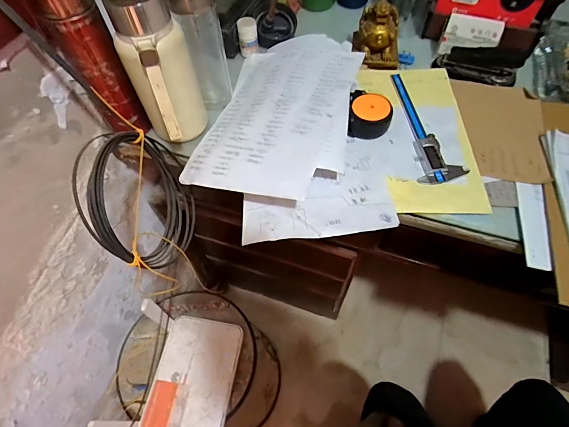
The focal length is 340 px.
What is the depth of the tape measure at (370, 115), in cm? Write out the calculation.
Endpoints: (363, 91), (363, 139)
Real size ≈ 7.4 cm
Size in the image = 139 − 91 = 48 px
Depth = focal length × real size ÷ size in the image = 340 × 7.4 ÷ 48 = 52.4 cm
